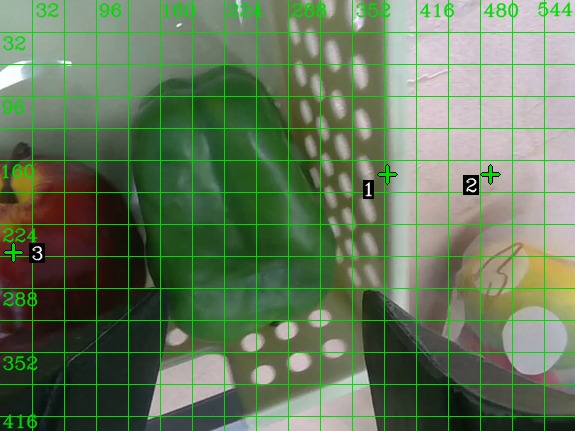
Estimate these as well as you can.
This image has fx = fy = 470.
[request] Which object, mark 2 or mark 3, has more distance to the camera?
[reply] Mark 2, by depth.
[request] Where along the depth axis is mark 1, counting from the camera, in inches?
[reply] Maybe 5.2 inches.
